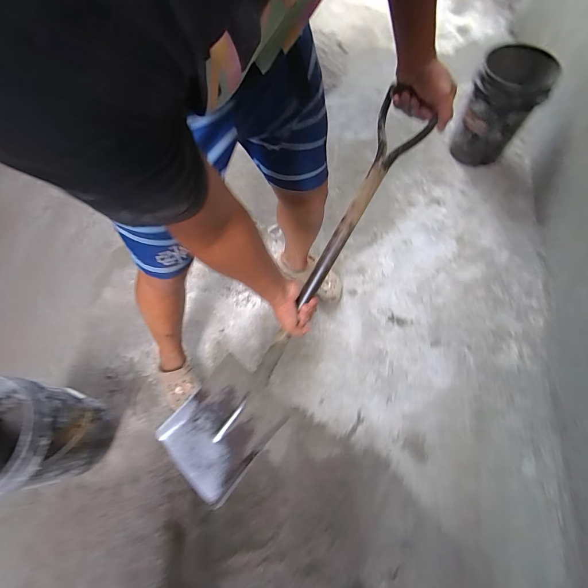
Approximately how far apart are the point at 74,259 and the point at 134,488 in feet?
3.14

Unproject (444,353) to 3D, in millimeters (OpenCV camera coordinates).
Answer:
(539, 213, 1149)

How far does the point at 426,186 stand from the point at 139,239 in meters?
1.24

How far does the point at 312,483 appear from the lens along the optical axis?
3.145 feet

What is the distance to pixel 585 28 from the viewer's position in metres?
1.21

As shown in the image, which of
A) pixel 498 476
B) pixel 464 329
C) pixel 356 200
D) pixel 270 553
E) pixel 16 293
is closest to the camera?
pixel 356 200

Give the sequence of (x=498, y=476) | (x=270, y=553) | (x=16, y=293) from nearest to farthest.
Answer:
(x=270, y=553)
(x=498, y=476)
(x=16, y=293)

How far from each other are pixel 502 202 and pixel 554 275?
16.08 inches

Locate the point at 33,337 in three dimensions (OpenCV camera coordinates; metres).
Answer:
(-1.007, 0.170, 1.237)

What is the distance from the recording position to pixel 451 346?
1.15m

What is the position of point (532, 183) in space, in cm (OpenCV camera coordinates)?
(100.9, -46.8, 135.6)

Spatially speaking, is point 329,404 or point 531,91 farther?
point 531,91

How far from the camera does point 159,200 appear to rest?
0.27 metres

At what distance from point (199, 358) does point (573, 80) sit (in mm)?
1753

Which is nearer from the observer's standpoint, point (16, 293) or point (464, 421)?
point (464, 421)

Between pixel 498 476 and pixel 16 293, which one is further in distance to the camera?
pixel 16 293

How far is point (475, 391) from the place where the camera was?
1098mm

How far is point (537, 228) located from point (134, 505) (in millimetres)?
1721

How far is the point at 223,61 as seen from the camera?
21.9 cm

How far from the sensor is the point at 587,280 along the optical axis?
1.04 metres

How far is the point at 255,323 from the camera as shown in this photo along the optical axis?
1.24 metres

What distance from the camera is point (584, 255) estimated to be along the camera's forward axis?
3.543 ft

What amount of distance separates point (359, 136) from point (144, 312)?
1.33 meters
